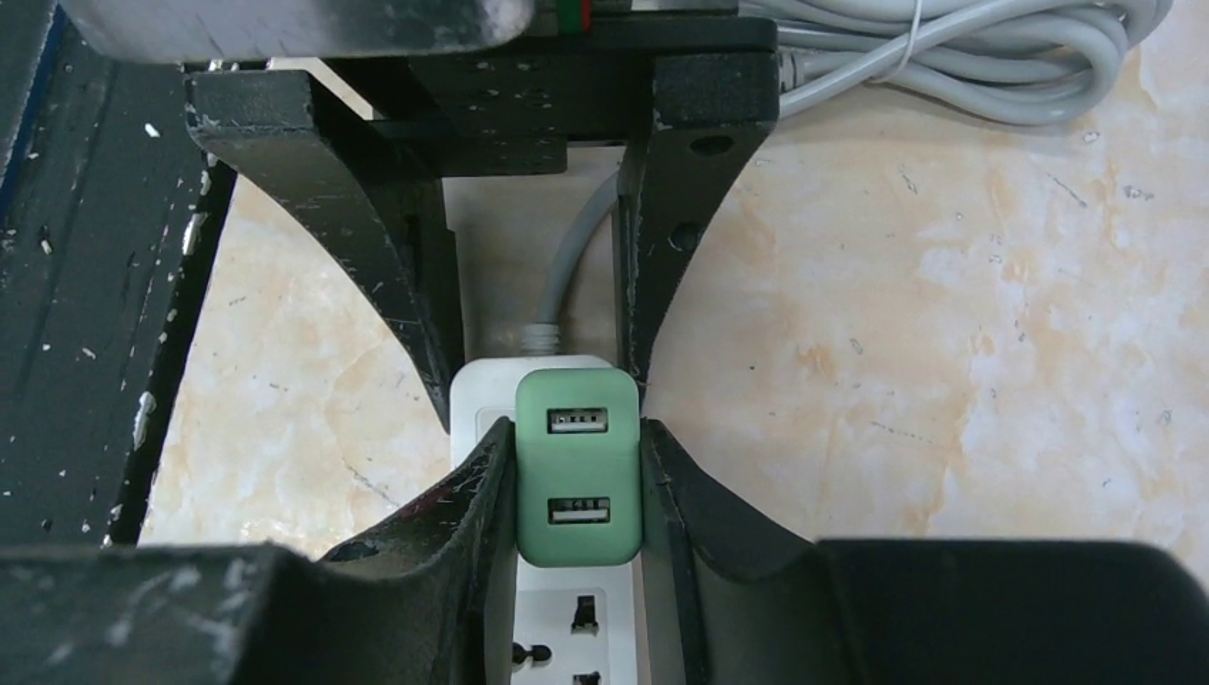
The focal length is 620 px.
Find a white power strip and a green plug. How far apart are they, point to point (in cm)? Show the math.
White power strip: pixel (589, 650), depth ≈ 16.6 cm
Green plug: pixel (576, 403), depth ≈ 12.6 cm
Difference in the image plane ≈ 7.0 cm
Depth difference = 16.6 − 12.6 = 4.0 cm
Total distance = √(difference in the image plane² + depth difference²) = √(7.0² + 4.0²) = 8.1 cm
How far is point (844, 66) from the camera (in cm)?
19.7
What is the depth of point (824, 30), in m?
0.20
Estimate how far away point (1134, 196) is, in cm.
21.6
